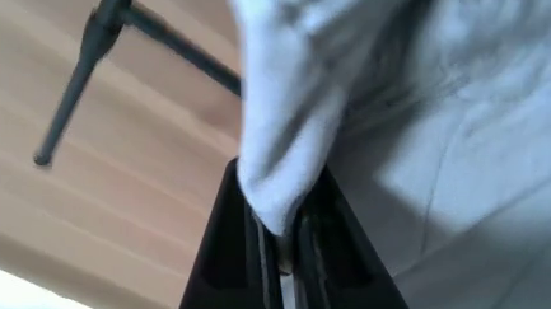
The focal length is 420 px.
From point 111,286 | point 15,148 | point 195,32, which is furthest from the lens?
point 111,286

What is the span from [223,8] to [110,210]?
1.954 feet

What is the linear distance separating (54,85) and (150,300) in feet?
2.52

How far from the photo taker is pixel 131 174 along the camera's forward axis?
934 mm

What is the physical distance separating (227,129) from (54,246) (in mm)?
629

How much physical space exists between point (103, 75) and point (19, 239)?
1.899 feet

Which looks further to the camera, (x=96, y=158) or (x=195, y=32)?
(x=96, y=158)

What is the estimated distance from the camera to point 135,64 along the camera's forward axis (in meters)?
0.72

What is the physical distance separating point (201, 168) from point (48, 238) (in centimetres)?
47.9

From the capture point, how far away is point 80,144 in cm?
86.8

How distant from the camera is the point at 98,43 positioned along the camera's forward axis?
1.408 ft

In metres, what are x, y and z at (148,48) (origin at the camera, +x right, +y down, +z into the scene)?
(-0.220, -0.180, 0.712)

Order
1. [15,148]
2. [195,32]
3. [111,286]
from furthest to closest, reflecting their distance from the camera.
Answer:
[111,286]
[15,148]
[195,32]

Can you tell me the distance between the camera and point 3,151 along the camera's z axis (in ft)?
2.83

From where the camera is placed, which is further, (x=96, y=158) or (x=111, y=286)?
(x=111, y=286)

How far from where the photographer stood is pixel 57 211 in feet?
3.24

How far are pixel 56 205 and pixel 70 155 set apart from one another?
17.2 cm

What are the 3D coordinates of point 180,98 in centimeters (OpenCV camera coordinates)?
(-18.0, -10.3, 77.0)

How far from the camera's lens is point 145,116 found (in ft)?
2.76

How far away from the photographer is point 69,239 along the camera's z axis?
1.05 meters

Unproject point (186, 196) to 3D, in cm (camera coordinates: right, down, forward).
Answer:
(-21.7, 10.1, 98.7)

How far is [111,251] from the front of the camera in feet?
3.59
